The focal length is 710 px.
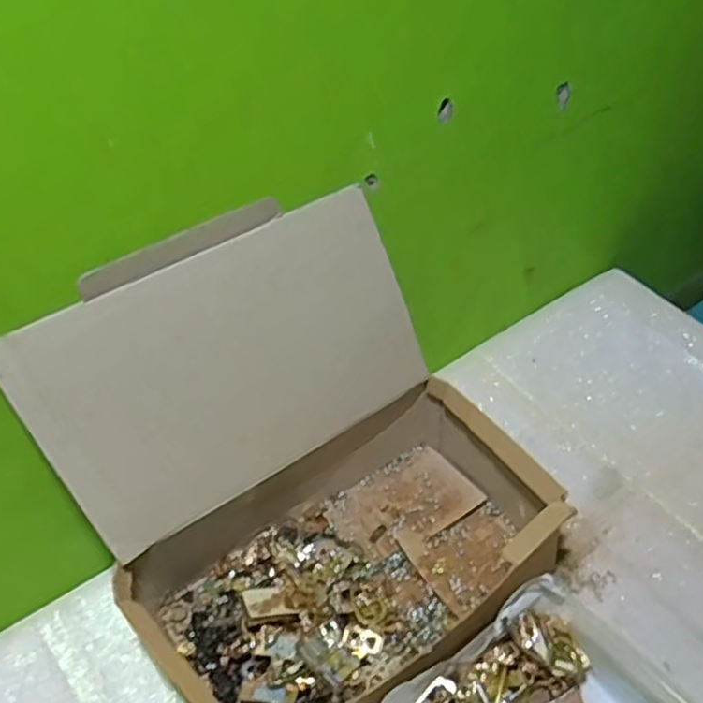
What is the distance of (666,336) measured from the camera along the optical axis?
0.80m

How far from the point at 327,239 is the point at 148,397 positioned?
192mm

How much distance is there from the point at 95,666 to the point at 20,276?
1.115ft

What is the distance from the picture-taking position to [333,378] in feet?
2.08

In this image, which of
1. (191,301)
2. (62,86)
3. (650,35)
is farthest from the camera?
(650,35)

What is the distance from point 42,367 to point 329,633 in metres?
0.29

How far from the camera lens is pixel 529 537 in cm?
53.7

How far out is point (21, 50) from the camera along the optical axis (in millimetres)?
446

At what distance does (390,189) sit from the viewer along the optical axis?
64.2 centimetres

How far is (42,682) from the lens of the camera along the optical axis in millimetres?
616

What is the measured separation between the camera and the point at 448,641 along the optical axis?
1.622ft

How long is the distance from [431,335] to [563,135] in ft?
0.82

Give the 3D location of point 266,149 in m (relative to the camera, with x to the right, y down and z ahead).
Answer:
(-0.060, -0.149, 0.566)

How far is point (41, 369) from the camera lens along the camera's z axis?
0.53 metres

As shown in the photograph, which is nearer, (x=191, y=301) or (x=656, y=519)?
(x=191, y=301)

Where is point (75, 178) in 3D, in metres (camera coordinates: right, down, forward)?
(-0.172, -0.107, 0.494)

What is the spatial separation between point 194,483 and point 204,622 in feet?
0.42

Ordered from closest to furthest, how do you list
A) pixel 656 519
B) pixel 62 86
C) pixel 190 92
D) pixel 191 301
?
pixel 62 86 < pixel 190 92 < pixel 191 301 < pixel 656 519

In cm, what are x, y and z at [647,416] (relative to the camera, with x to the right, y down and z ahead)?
(32.5, 7.1, 73.7)

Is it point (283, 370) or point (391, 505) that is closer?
point (283, 370)

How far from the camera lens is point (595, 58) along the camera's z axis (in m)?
0.70

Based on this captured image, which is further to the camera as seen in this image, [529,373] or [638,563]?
[529,373]

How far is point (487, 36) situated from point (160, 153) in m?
0.30
